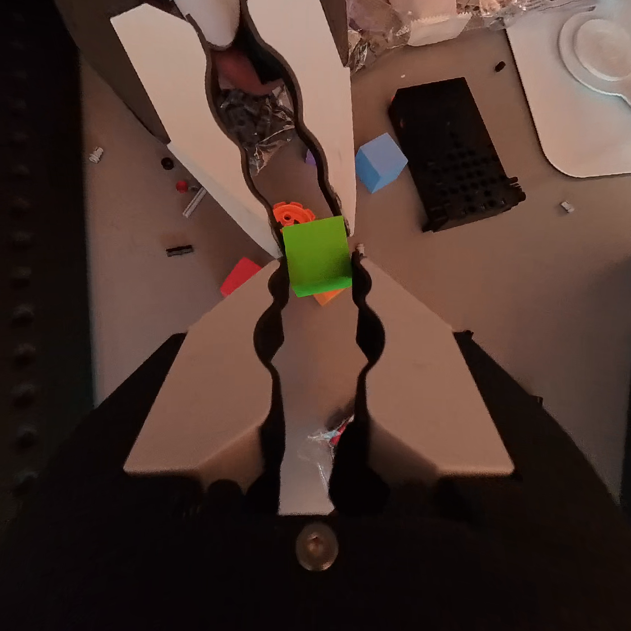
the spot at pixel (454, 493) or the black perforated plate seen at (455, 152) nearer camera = the spot at pixel (454, 493)
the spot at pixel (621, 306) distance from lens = 28 cm
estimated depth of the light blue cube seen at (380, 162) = 24 cm
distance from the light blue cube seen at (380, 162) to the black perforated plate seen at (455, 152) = 6 cm
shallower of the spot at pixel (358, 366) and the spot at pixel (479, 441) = the spot at pixel (479, 441)
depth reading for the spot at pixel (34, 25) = 23 cm
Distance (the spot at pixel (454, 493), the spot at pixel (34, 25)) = 35 cm
